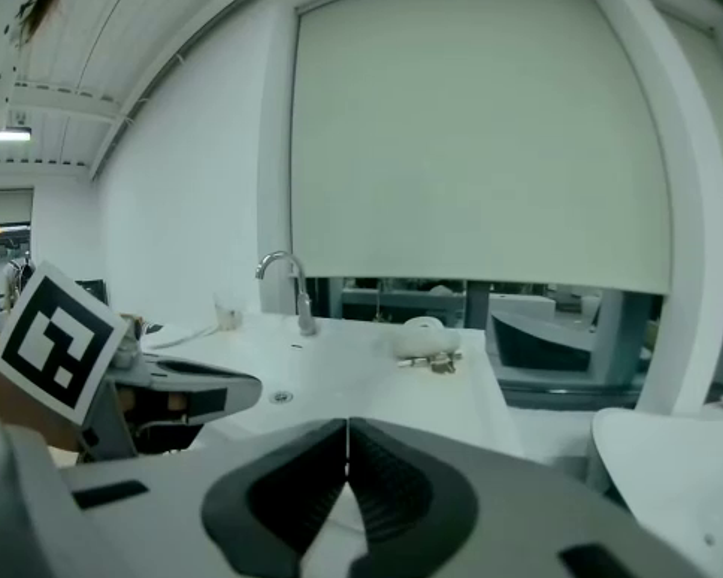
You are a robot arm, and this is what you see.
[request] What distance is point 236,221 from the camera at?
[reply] 81.9 cm.
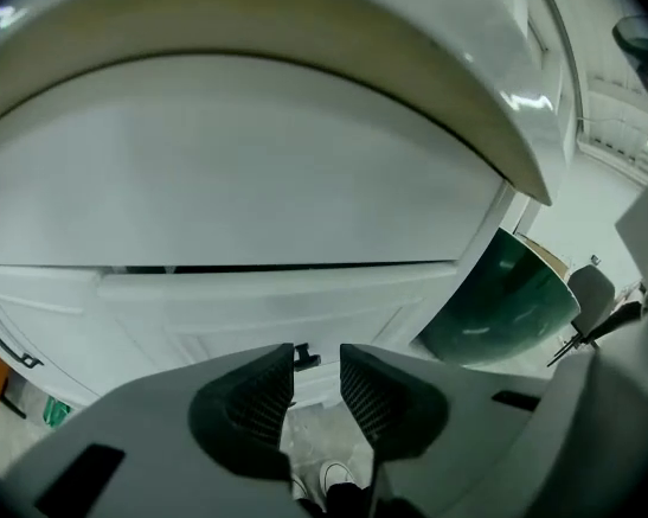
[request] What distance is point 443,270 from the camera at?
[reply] 15.9 cm.
